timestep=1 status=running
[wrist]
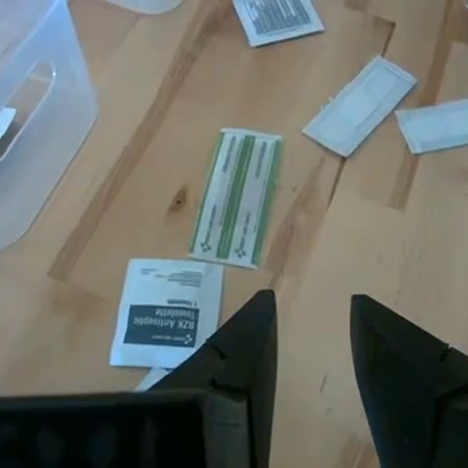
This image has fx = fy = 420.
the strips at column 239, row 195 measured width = 40 mm
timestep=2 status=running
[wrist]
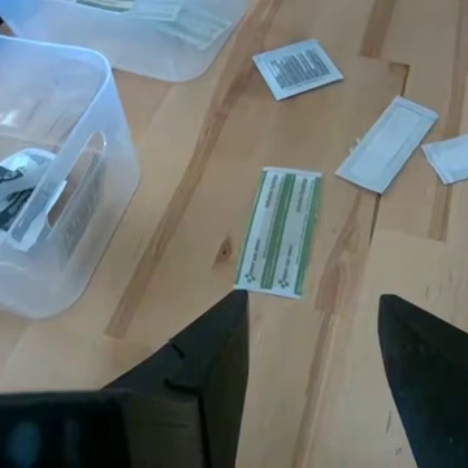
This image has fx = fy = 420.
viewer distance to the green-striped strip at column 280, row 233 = 261 mm
